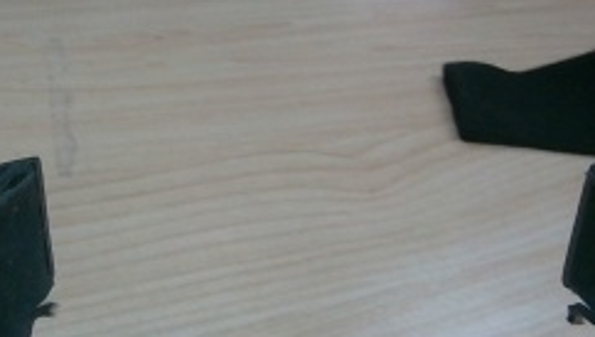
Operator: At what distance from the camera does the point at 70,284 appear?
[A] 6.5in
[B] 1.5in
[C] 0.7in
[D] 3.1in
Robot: A
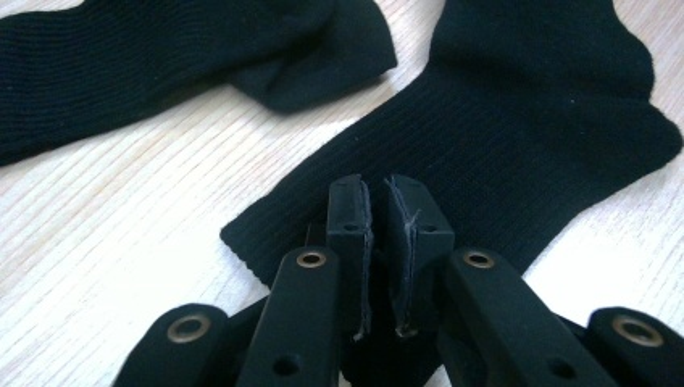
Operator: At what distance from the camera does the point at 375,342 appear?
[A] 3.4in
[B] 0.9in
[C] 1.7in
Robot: A
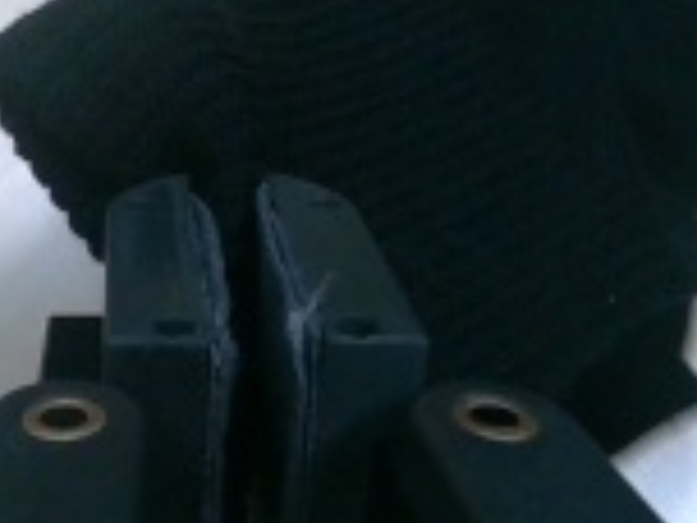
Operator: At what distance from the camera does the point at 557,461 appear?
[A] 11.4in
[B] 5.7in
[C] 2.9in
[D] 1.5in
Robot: C
